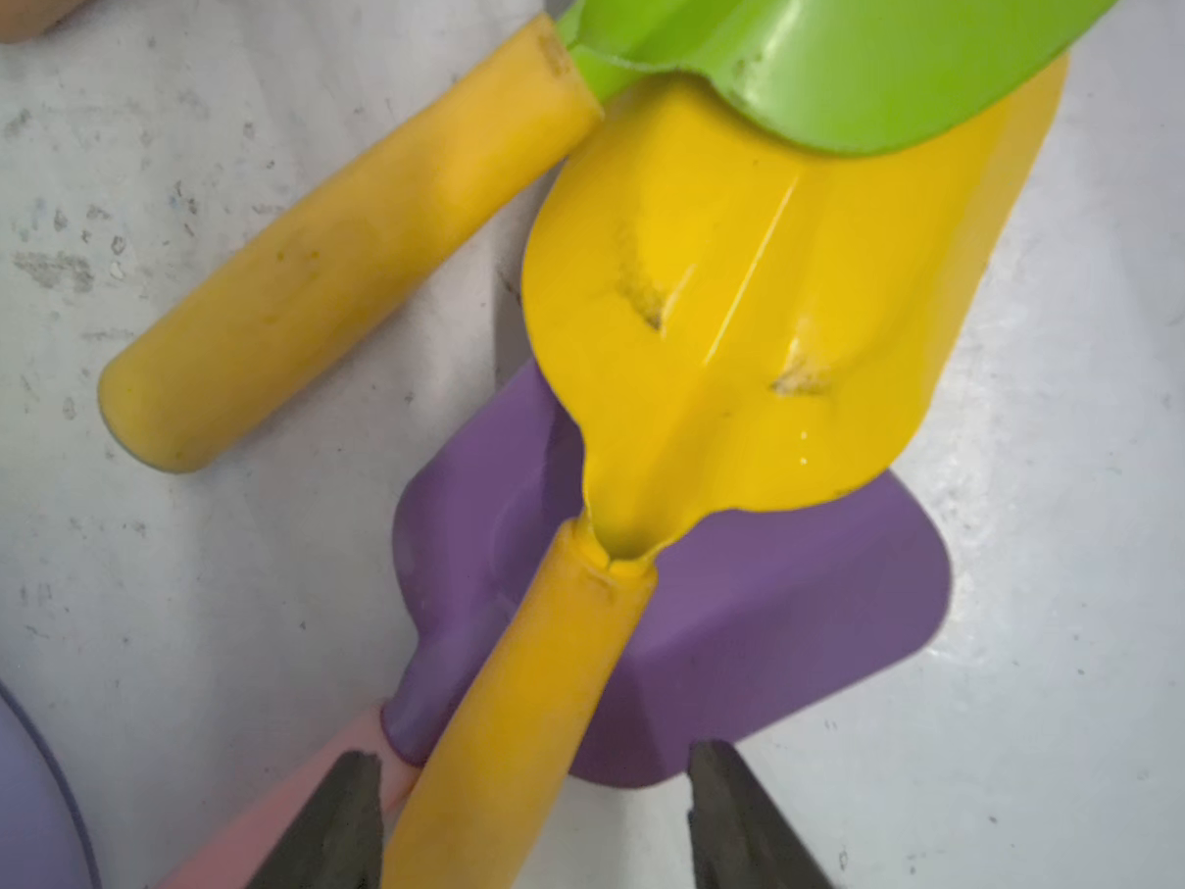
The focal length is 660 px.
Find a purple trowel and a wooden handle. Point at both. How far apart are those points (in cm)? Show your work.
Purple trowel: pixel (795, 599), depth ≈ 11.3 cm
Wooden handle: pixel (344, 256), depth ≈ 10.2 cm
Offset in the image plane ≈ 9.1 cm
Depth offset = 11.3 - 10.2 = 1.1 cm
Distance = √(offset in the image plane² + depth offset²) = √(9.1² + 1.1²) = 9.2 cm
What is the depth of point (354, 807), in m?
0.080
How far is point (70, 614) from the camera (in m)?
0.151
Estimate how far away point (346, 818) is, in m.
0.077
